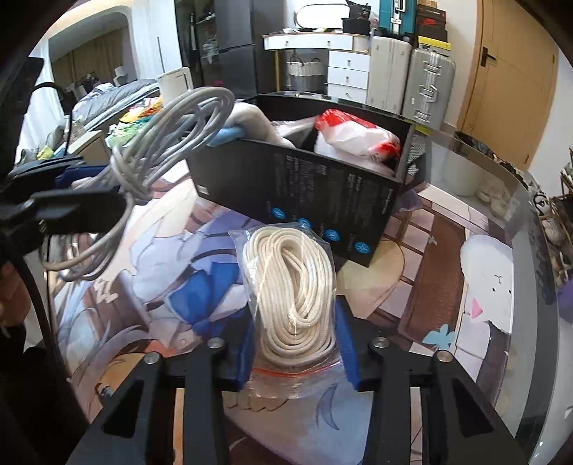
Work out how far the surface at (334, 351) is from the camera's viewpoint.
4.3 in
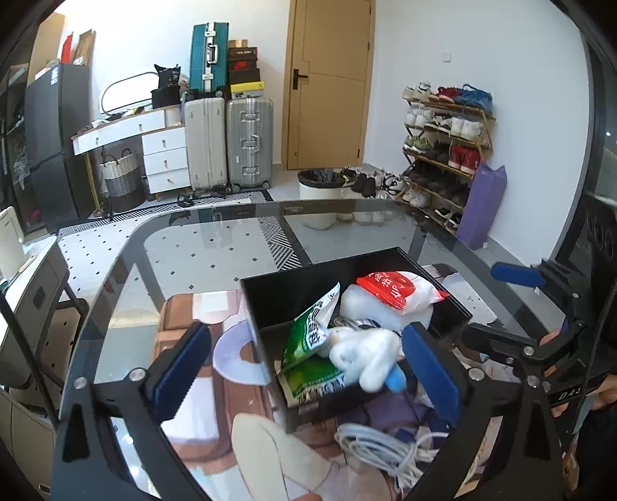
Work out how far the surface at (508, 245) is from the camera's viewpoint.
45.3 in
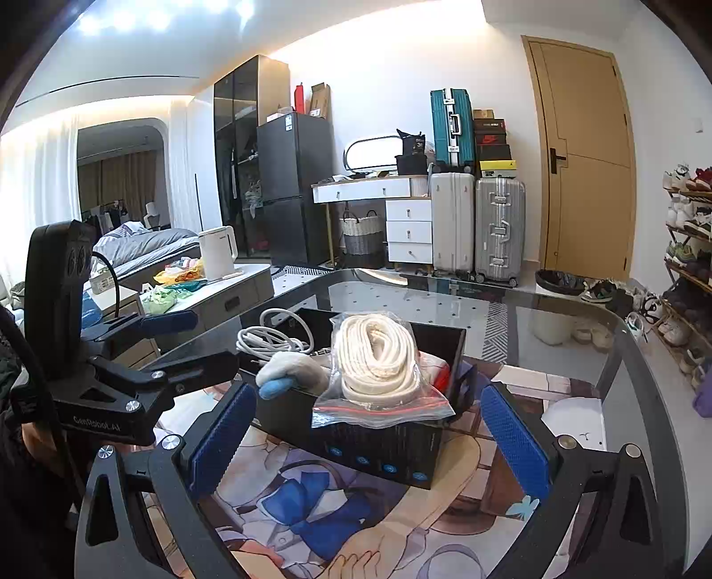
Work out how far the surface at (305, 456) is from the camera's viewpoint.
7.9 in
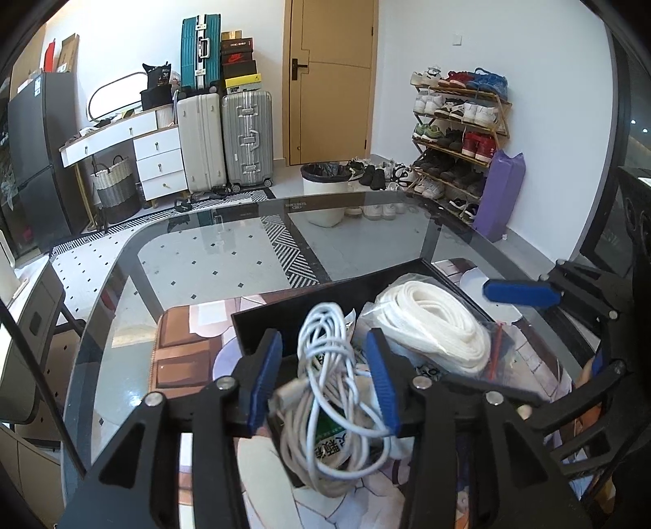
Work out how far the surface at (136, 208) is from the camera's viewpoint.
58.5 in
